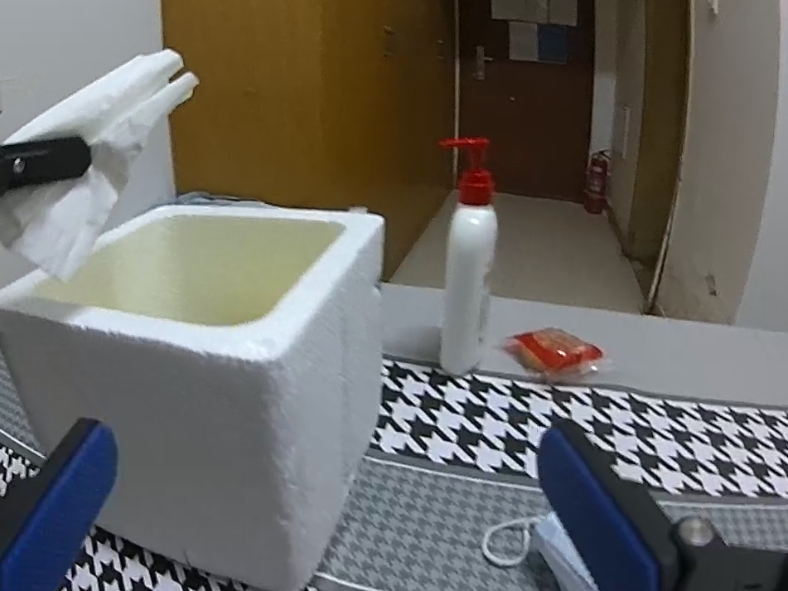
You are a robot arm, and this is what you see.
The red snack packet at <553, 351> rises 2.7 centimetres from the table.
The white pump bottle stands 16.1 centimetres high.
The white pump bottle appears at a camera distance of 38.5 centimetres.
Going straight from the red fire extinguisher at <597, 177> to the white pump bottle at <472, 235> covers 348.1 centimetres.
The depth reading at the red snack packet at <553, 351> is 41.5 centimetres.
